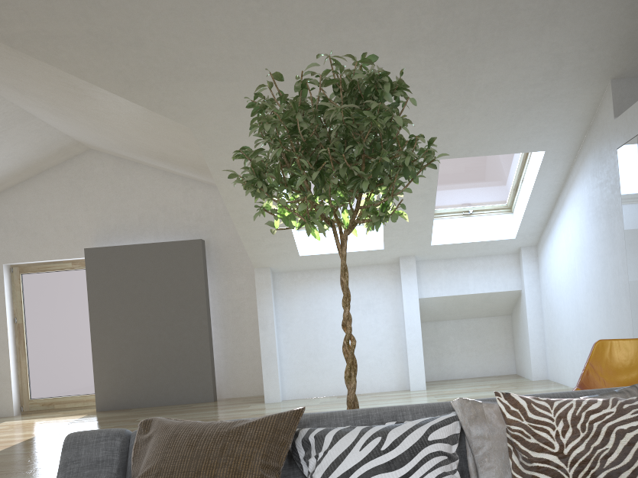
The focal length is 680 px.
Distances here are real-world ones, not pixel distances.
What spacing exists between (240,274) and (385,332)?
92.8 inches

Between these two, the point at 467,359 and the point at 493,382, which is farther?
the point at 467,359

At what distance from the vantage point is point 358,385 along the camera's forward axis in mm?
8633

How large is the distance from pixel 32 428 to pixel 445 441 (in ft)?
24.3

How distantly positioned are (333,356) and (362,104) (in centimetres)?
648

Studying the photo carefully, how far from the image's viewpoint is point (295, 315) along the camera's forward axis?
8.80 meters

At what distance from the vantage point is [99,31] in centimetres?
522

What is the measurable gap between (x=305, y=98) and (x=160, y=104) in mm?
3517

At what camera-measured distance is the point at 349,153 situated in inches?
103

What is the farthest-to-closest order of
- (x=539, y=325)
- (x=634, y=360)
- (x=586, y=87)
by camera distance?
(x=539, y=325) > (x=586, y=87) > (x=634, y=360)

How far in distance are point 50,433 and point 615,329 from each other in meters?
6.02

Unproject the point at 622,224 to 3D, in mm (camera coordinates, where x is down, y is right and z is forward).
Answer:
(-136, 2597, 5640)

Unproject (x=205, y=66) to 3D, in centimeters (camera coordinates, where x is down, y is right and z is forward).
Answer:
(-133, -87, 555)

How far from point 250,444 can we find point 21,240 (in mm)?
9031

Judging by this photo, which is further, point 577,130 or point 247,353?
point 247,353

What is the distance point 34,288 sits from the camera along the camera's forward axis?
10.2 m

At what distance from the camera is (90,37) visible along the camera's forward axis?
207 inches

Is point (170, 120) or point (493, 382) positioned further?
point (493, 382)

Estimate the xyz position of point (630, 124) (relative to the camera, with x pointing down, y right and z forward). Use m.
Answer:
(-0.93, 2.51, 5.36)

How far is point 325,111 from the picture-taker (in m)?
2.40

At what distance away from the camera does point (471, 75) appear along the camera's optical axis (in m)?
5.69

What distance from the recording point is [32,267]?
10220 mm

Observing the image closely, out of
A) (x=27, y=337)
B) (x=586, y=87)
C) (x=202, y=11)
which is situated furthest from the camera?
(x=27, y=337)
